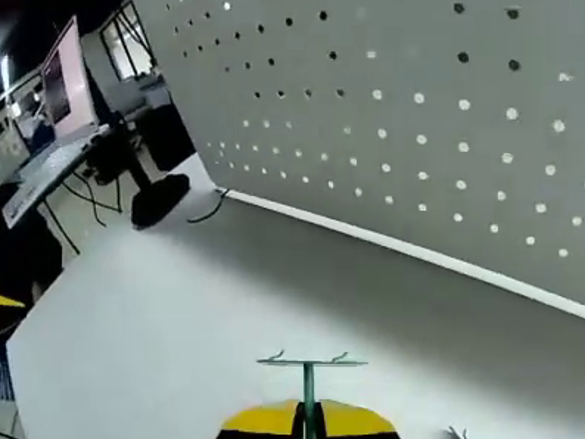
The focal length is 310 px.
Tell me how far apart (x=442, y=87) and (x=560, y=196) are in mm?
88

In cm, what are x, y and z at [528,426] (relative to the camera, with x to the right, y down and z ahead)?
(13.5, 11.4, 10.9)

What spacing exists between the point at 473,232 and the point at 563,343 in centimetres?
10.4

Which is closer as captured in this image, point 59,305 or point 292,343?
point 292,343

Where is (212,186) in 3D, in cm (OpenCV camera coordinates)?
(-10.8, -4.6, 41.4)

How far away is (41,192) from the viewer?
404 millimetres

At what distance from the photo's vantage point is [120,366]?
0.224 metres

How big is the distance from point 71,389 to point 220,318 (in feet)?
0.594

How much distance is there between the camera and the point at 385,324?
7.67 inches

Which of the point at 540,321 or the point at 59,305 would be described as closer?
the point at 540,321

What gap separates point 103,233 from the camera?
422 millimetres

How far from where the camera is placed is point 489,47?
0.107m

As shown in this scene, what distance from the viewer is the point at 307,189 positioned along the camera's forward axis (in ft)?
0.892

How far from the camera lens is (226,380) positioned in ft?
0.635

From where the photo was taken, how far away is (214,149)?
33.1 centimetres

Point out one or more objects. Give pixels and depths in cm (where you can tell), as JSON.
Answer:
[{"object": "white perforated mounting board", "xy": [522, 100], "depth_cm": 11.2}, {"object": "thin green metal hook", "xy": [308, 376]}, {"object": "white round table", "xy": [168, 349], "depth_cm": 22.7}]

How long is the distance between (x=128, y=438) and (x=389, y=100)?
0.295m
